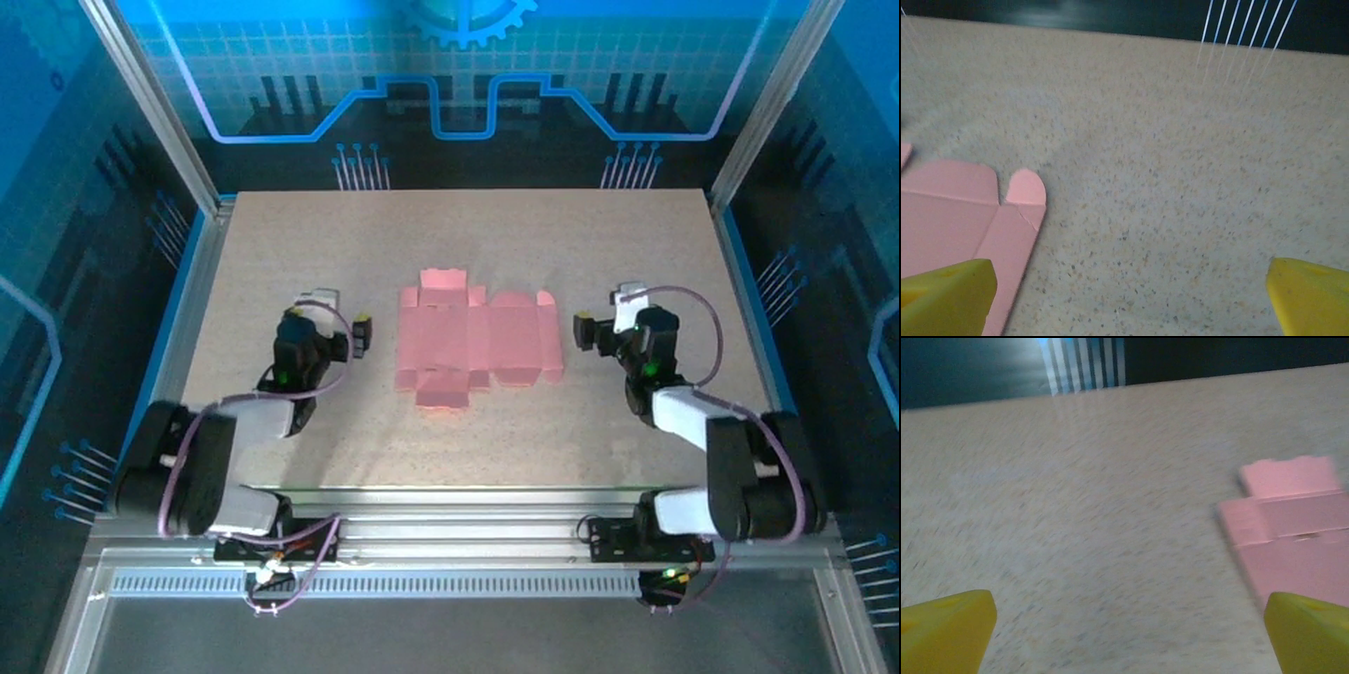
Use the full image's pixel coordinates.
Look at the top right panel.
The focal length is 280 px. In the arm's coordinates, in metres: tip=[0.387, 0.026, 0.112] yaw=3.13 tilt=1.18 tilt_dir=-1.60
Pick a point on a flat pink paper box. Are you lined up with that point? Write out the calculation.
Flat pink paper box: at (950, 224)
Going straight down, the gripper lands at: (1123, 335)
Error right in the image ~ -0.138 m
Error up in the image ~ 0.076 m
Image right, in the arm's axes = (cos(yaw), sin(yaw)) = (cos(3.13), sin(3.13)) = (-1.000, 0.012)
Image up, in the arm's axes = (-sin(yaw), cos(yaw)) = (-0.012, -1.000)
Move = error right * image right + error up * image up = -0.138 * (-1.000, 0.012) + 0.076 * (-0.012, -1.000) = (0.137, -0.078) m
Target = tip + move = (0.387, 0.026) + (0.137, -0.078) = (0.524, -0.052) m
Distance to move = sqrt(0.137**2 + (-0.078)**2) = 0.158 m
Lined up (within 0.02 m)? 0.158 >= 0.02, so no
